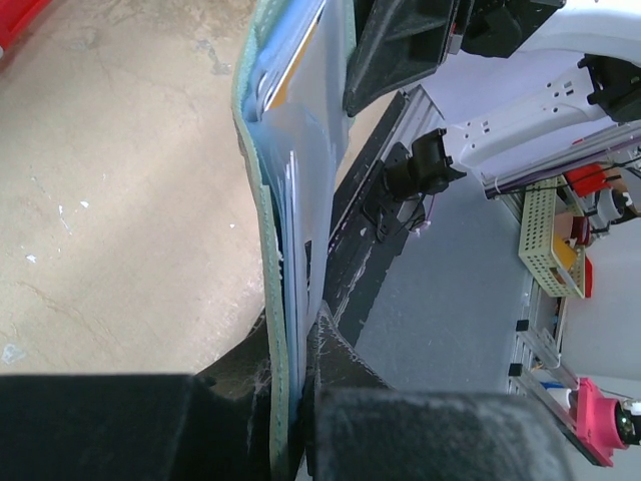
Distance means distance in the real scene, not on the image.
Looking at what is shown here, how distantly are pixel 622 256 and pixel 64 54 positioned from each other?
3565 millimetres

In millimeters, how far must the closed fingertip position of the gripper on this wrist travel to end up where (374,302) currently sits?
485

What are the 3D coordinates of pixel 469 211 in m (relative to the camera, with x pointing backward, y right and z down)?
(-0.877, 0.324, -0.072)

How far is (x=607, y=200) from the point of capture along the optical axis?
1.337 metres

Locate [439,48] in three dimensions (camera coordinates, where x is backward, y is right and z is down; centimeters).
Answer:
(-19.8, 5.8, -10.0)

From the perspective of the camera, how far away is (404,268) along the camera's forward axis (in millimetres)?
687

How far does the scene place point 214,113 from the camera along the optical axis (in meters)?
0.522

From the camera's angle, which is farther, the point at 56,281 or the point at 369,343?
the point at 369,343

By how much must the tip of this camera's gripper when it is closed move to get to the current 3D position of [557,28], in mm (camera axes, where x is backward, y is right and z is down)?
(-164, 196, -199)

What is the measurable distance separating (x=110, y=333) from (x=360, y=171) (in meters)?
0.457

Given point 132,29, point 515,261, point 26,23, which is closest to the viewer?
point 26,23

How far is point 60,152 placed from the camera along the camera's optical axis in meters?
0.394

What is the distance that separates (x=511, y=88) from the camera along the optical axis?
79.1 centimetres

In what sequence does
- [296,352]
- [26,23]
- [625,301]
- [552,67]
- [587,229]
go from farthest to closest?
[625,301]
[587,229]
[552,67]
[26,23]
[296,352]

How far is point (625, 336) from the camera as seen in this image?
2528 mm

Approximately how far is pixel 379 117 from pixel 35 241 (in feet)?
1.949

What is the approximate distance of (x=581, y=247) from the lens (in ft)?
3.434

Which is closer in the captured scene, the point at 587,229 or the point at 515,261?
the point at 515,261

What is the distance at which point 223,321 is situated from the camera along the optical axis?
1.523ft

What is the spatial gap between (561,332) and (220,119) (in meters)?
3.122

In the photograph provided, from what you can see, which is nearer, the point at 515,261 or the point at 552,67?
the point at 552,67

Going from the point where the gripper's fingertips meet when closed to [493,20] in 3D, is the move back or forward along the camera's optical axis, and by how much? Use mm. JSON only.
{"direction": "forward", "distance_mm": 127}

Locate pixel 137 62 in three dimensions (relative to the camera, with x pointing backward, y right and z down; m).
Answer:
(-0.469, -0.228, -0.220)

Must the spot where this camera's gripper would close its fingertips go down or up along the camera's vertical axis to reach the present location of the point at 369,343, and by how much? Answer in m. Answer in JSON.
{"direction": "down", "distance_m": 0.126}

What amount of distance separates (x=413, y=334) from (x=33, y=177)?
0.564m

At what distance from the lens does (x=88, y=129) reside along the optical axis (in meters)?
0.417

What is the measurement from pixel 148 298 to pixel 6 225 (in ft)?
0.465
